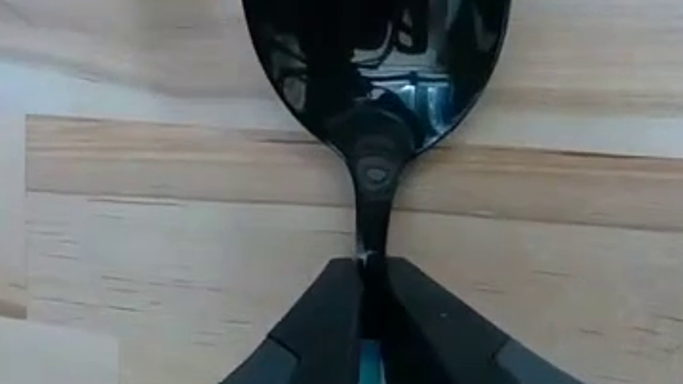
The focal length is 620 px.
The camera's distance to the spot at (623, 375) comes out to 0.106 m.
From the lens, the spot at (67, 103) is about 0.119 m away.
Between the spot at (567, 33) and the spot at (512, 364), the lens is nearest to the spot at (512, 364).
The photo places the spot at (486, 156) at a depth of 0.105 m.
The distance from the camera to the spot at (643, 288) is 0.103 m.
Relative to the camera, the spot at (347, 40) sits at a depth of 0.100 m.
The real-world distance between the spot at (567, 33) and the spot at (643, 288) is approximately 0.044 m.
